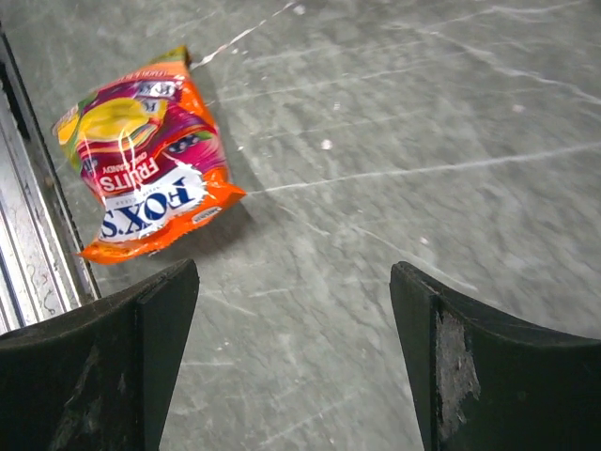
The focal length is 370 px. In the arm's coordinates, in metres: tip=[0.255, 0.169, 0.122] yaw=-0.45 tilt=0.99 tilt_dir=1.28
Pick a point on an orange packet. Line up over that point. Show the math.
Orange packet: at (141, 141)
Where the gripper would land: (342, 261)
Gap right in the image: about -0.141 m
Gap up in the image: about 0.085 m
Image right, in the arm's axes = (cos(yaw), sin(yaw)) = (cos(-0.45), sin(-0.45)) = (0.900, -0.435)
Image up, in the arm's axes = (-sin(yaw), cos(yaw)) = (0.435, 0.900)
Move = gap right * image right + gap up * image up = -0.141 * (0.900, -0.435) + 0.085 * (0.435, 0.900) = (-0.090, 0.138) m
New position = tip + move = (0.255, 0.169) + (-0.090, 0.138) = (0.165, 0.307) m
Distance to move = sqrt((-0.090)^2 + 0.138^2) = 0.165 m
Lined up already (within 0.02 m)? 0.165 >= 0.02, so no
